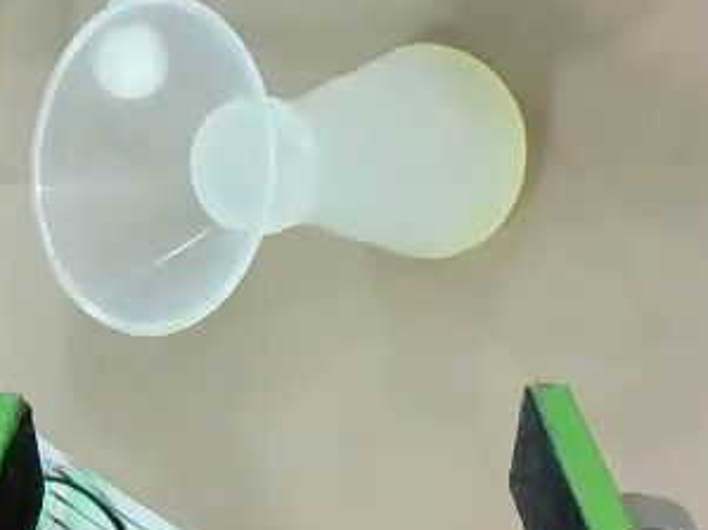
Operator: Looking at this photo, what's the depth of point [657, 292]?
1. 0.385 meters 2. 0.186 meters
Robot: 1
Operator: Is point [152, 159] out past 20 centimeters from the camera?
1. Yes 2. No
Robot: 1
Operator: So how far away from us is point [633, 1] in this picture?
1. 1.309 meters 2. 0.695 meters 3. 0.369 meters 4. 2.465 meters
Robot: 3
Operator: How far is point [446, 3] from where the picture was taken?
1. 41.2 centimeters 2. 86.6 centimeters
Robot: 1
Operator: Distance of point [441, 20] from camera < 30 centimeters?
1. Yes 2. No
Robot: 2
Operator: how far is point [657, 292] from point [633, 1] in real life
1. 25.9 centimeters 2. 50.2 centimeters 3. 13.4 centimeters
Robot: 3
